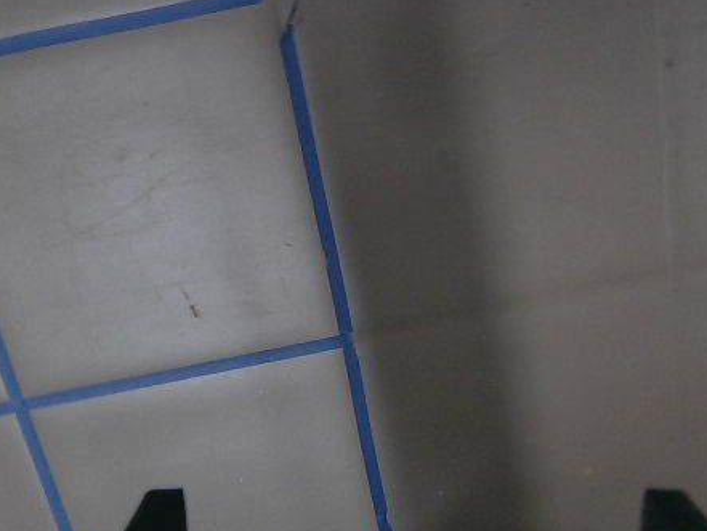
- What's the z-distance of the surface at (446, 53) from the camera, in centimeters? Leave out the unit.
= 50.3
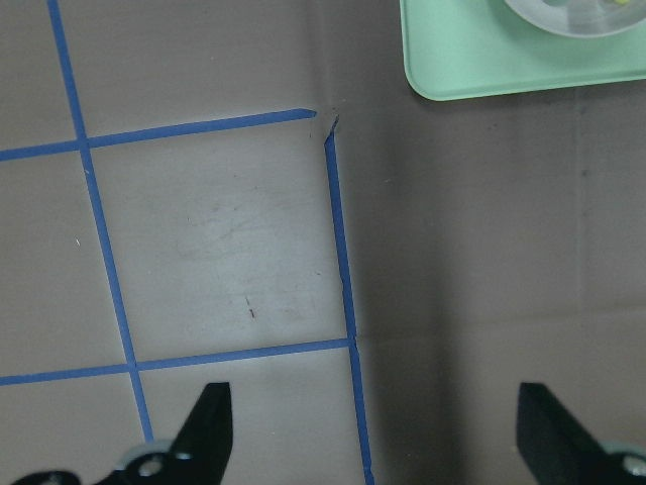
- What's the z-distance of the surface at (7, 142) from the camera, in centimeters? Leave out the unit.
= 49.4
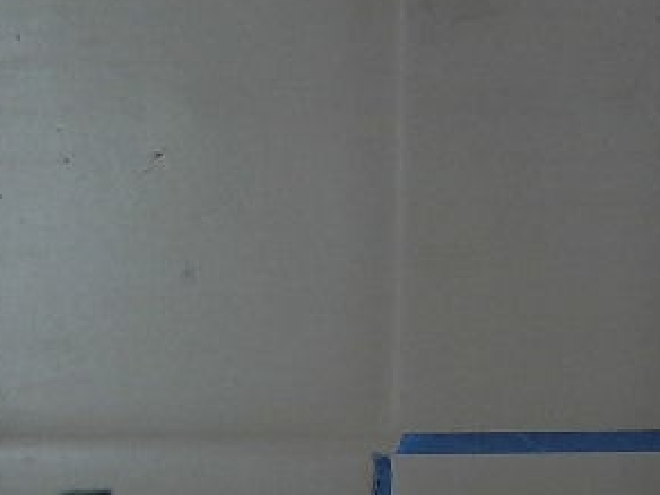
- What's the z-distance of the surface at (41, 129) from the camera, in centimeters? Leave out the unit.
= 41.7
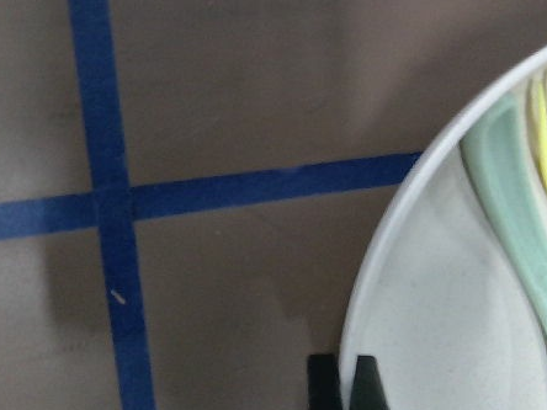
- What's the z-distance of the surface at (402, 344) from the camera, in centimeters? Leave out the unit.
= 17.1
